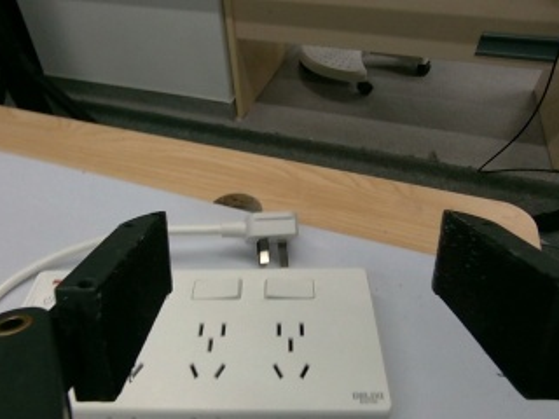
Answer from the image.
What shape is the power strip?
Rectangular with rounded corners

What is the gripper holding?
Nothing, it looks empty

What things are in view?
A white power strip, a white plug with a cable, a table with a wooden edge, black gripper fingers, and a desk and wheeled chair base in the background.

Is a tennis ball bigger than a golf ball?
Yes, a tennis ball is bigger than a golf ball.

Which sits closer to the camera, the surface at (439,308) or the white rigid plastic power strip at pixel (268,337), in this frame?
The white rigid plastic power strip at pixel (268,337)

